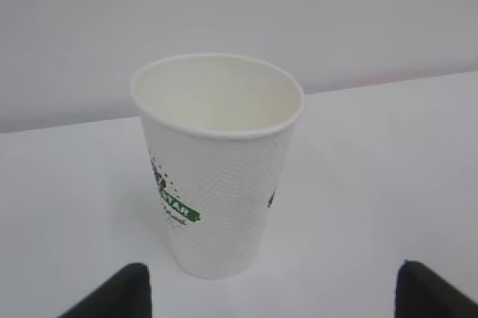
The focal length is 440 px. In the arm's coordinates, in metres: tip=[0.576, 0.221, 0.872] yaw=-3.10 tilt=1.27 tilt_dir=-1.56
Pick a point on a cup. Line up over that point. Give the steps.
Cup: pixel (213, 167)
Going straight down, the gripper lands: below the image
Offset right in the image: about -0.024 m
Offset up in the image: about 0.088 m
Image right, in the arm's axes = (cos(yaw), sin(yaw)) = (cos(-3.10), sin(-3.10)) = (-0.999, -0.042)
Image up, in the arm's axes = (-sin(yaw), cos(yaw)) = (0.042, -0.999)
Move = offset right * image right + offset up * image up = -0.024 * (-0.999, -0.042) + 0.088 * (0.042, -0.999) = (0.028, -0.087) m
Target = tip + move = (0.576, 0.221) + (0.028, -0.087) = (0.604, 0.134) m
Length of the move = sqrt(0.028^2 + (-0.087)^2) = 0.091 m
Lined up before the move (within 0.02 m)? 0.091 >= 0.02, so no
